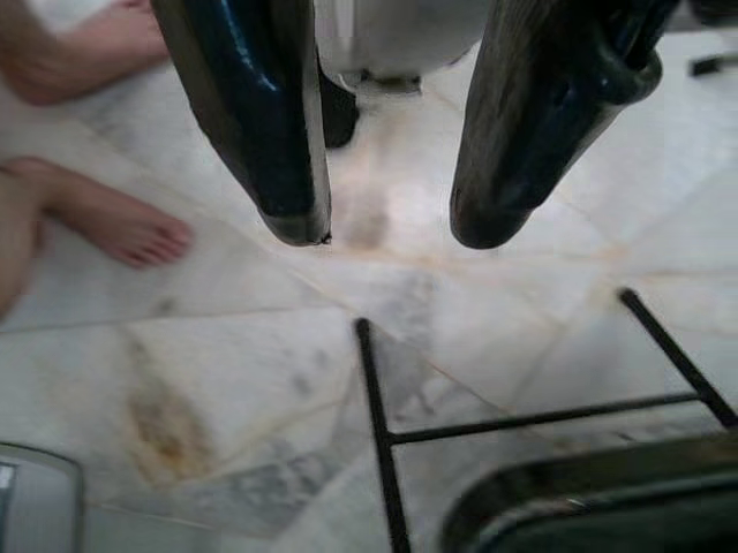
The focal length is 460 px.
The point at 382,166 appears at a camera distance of 65 centimeters.
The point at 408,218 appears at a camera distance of 66 centimeters.
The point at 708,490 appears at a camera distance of 27 centimeters.
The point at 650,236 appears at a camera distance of 70 centimeters.
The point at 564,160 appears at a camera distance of 7 centimeters.
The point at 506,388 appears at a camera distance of 72 centimeters.
